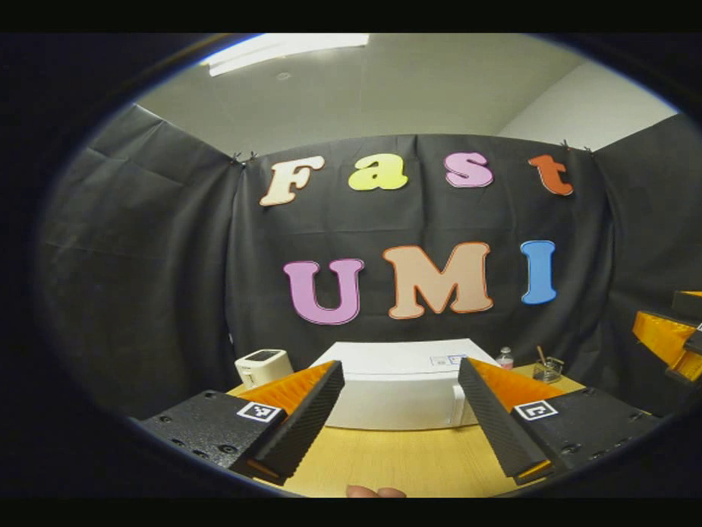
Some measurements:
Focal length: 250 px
- Camera-to-point <520, 229> range? Round it. Reply in plain English.
- Point <520, 229> has a depth from the camera of 0.63 m.
- What distance is point <320, 137> from the camera at? Round it. Reply in plain English.
- The range from the camera to point <320, 137> is 1.70 m.
- Check whether the distance from the camera to point <433, 152> is below 1 m.
- yes
- Let me check the distance from point <385, 194> to point <520, 229>. Round it. Reply in plain English.
- Point <385, 194> and point <520, 229> are 0.46 m apart.
